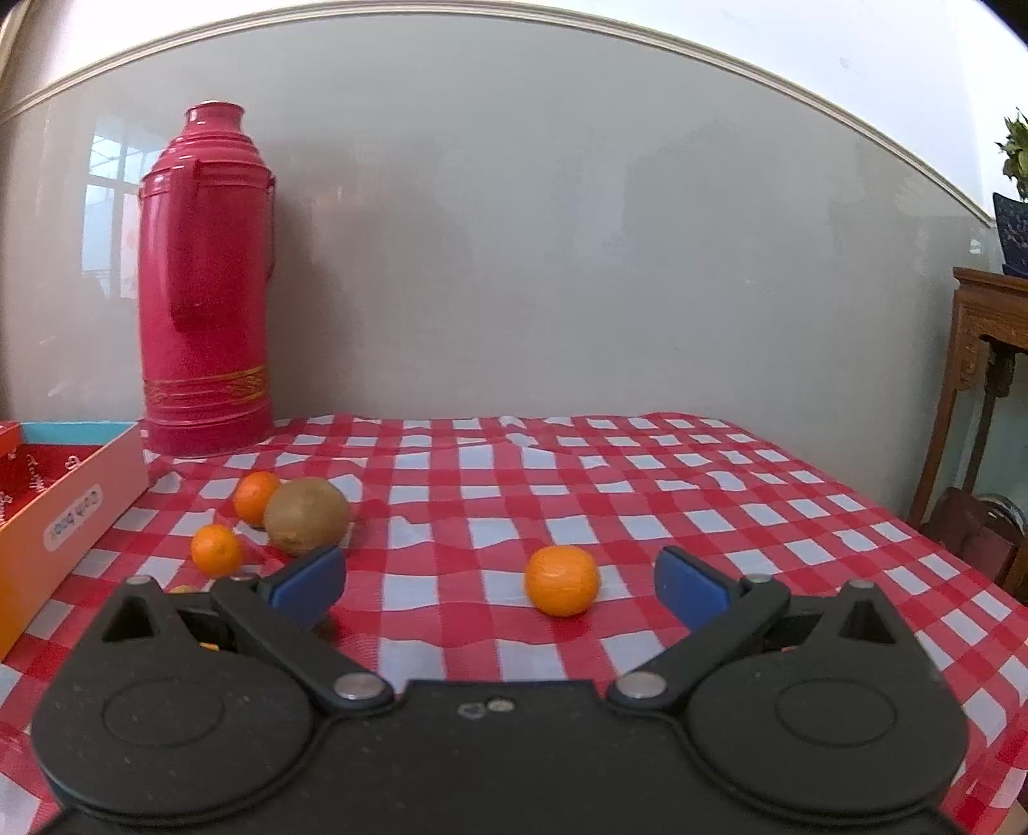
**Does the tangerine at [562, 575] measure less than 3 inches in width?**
yes

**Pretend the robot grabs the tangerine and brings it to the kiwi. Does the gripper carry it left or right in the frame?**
left

